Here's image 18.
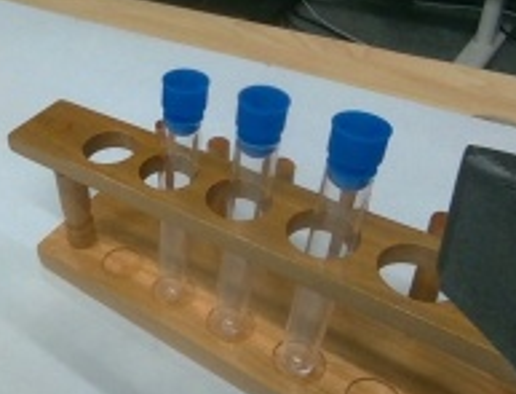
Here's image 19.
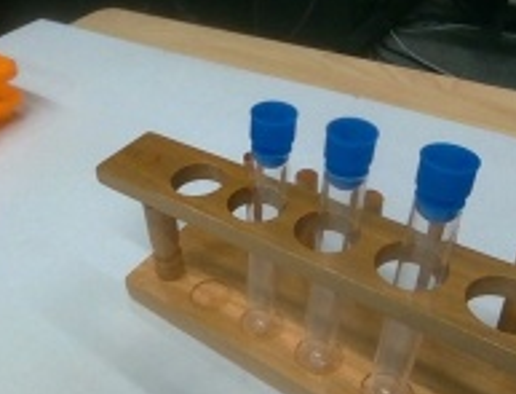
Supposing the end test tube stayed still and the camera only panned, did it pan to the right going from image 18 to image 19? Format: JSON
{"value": "no"}

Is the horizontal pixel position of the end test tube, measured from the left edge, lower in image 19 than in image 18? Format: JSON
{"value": "no"}

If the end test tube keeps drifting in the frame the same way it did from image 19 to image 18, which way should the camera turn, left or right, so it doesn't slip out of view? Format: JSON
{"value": "left"}

